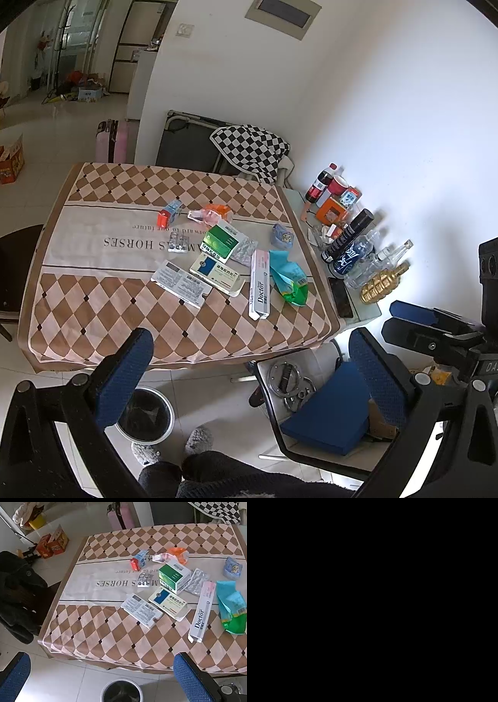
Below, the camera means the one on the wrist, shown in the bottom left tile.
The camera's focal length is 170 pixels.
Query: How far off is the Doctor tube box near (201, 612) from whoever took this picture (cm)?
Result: 52.9 centimetres.
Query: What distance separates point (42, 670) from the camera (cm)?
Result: 139.0 centimetres.
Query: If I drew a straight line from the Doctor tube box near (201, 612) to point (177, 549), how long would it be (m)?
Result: 0.315 metres.
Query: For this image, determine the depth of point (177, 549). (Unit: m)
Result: 0.699 metres.
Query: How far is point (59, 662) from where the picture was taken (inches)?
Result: 55.1 inches.
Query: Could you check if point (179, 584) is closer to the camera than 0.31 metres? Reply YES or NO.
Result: NO.
